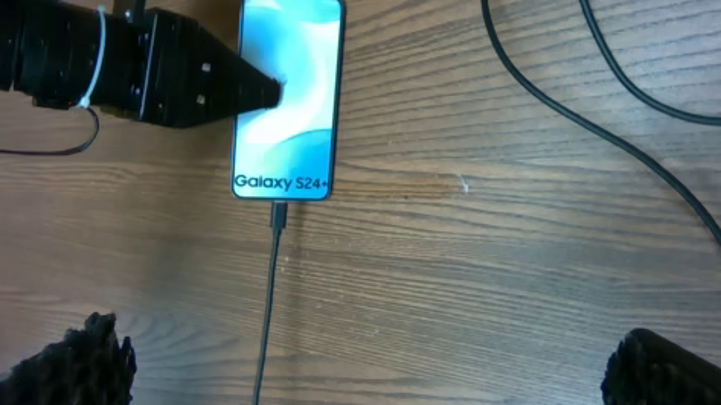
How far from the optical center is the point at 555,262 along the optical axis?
1.043ft

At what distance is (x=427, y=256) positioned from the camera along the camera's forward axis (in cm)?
36.2

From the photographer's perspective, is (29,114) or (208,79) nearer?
(208,79)

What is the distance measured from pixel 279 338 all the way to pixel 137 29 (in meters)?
0.273

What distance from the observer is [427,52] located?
346 mm

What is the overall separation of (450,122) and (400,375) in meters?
0.195

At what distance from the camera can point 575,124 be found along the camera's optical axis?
0.993 feet

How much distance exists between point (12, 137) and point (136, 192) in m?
0.243

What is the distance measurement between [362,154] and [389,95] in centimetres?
5.0

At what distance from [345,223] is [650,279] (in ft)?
0.705

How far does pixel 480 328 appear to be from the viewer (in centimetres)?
34.8

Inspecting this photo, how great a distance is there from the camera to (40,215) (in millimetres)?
612

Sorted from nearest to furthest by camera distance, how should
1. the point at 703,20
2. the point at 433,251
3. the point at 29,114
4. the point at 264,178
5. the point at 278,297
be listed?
the point at 703,20, the point at 433,251, the point at 264,178, the point at 278,297, the point at 29,114

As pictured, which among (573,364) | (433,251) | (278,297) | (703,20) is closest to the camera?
(703,20)

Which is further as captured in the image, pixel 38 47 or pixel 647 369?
pixel 38 47

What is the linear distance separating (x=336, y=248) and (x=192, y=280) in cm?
17.0

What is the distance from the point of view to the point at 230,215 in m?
0.455

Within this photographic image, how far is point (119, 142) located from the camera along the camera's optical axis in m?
0.525

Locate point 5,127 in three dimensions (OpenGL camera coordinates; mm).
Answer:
(-449, 96, -635)

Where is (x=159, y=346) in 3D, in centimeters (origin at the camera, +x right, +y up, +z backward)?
(-20.5, -14.6, -52.2)

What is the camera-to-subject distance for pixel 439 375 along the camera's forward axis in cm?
36.7

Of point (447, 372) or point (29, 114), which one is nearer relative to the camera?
point (447, 372)

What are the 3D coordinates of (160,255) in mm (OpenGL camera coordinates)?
(-199, -52, -507)
